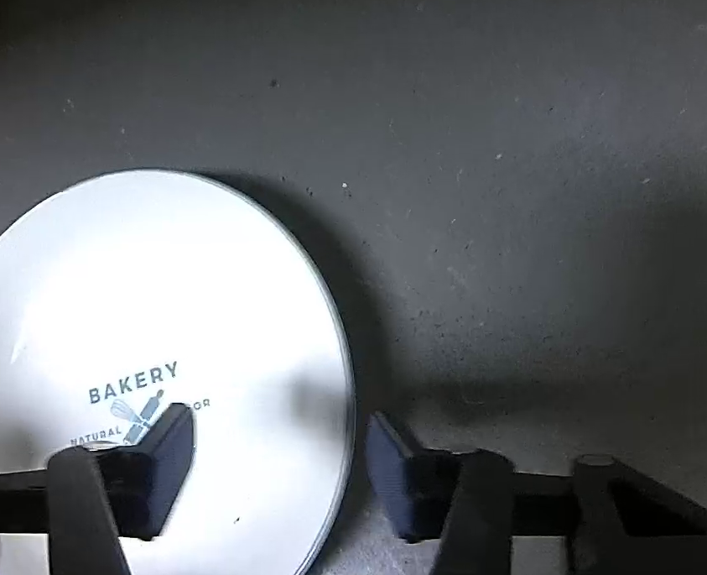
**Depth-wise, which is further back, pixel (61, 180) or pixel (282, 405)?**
Pixel (61, 180), I'd say.

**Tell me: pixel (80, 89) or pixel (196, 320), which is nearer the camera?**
I'd say pixel (196, 320).

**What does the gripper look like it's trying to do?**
Apparently grasp the plate by its rim.

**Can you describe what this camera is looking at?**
A round white plate with a blue-grey bakery logo, including a whisk and a rolling pin, sits on a dark grey surface dotted with small specks. The two dark fingers of a gripper reach in from the bottom, one over the plate and the other just beyond its rim.

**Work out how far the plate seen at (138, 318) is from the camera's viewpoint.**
About 22.3 centimetres from the camera.

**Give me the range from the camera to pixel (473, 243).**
About 21.7 centimetres.

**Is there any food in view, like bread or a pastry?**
No, none is visible.

